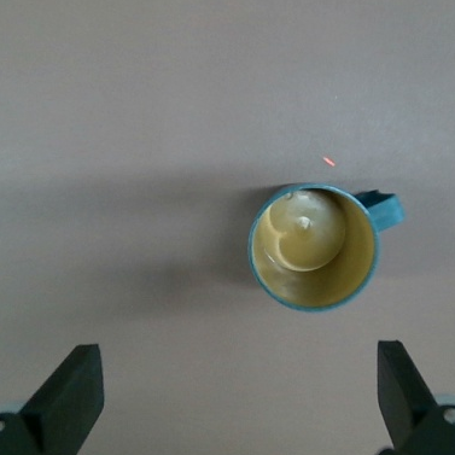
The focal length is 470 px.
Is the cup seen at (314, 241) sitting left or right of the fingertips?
Confirmed: right.

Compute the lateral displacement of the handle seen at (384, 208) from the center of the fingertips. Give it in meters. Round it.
Roughly 0.09 m to the right for the handle seen at (384, 208).

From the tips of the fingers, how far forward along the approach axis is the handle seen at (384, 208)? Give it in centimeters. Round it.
I'd say 15 cm.

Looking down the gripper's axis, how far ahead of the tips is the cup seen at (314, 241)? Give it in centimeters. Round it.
22 cm or so.

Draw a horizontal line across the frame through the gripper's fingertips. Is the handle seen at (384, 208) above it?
Yes.

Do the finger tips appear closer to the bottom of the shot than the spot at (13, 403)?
No.

